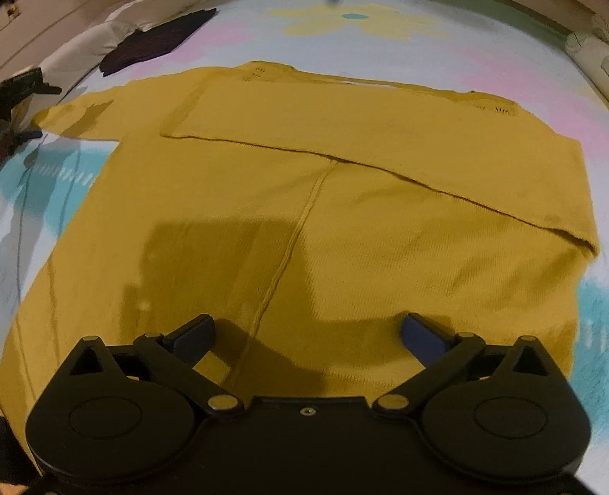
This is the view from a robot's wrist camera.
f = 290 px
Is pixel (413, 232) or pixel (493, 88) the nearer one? pixel (413, 232)
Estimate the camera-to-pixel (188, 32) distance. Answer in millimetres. 409
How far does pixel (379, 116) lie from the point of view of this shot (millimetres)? 194
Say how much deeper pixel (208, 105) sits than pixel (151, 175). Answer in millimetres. 40
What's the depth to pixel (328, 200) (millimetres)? 157
